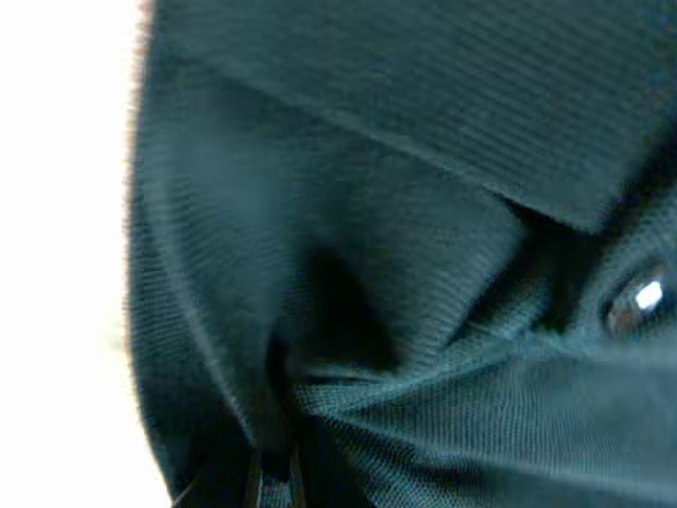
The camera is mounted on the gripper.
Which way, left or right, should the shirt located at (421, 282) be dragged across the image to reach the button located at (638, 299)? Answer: right
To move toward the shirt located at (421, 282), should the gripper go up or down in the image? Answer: up
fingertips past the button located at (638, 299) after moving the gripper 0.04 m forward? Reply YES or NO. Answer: YES.
